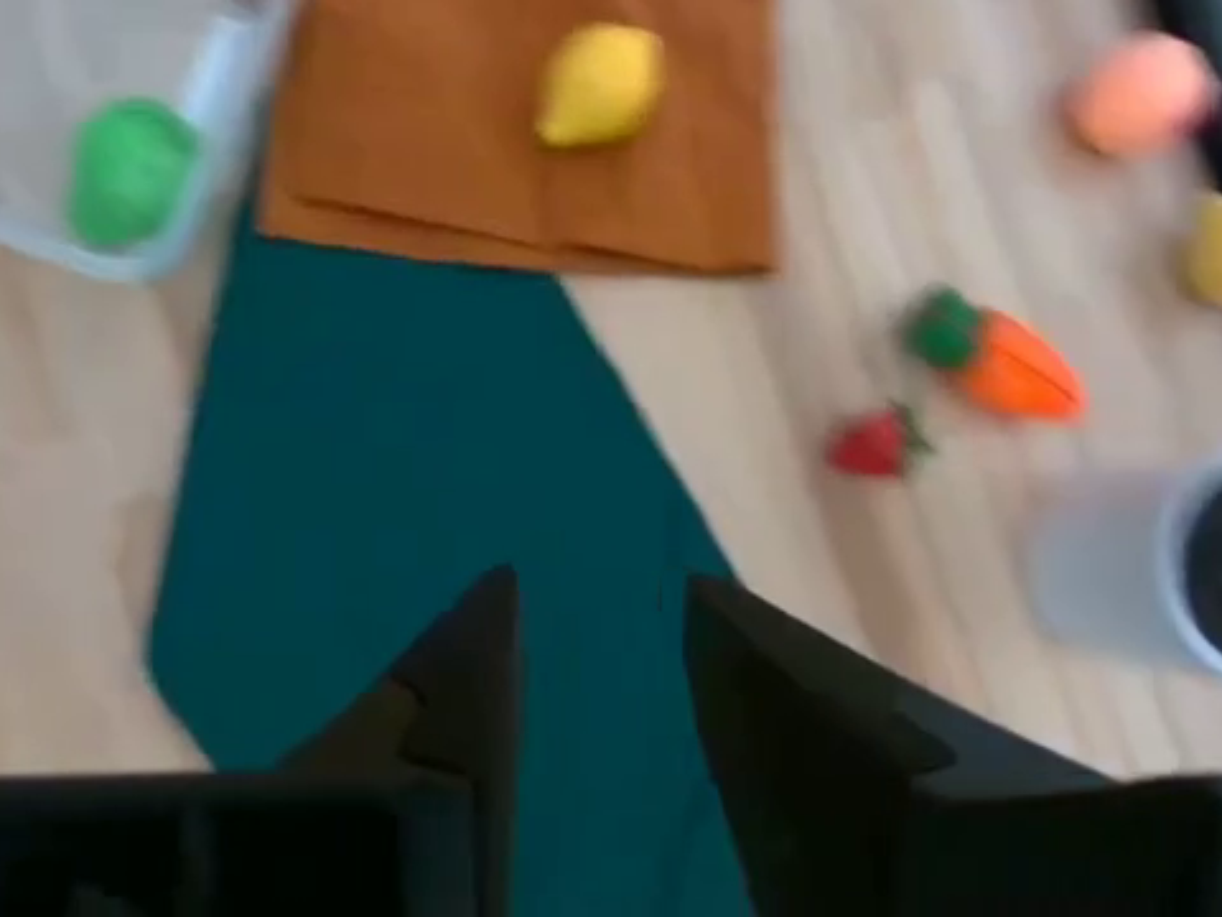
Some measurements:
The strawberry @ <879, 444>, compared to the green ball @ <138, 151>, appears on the right side in the image.
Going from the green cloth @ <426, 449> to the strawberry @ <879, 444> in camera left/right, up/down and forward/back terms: 198 millimetres to the right, 3 millimetres up and 14 millimetres forward.
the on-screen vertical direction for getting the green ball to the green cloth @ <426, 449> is down
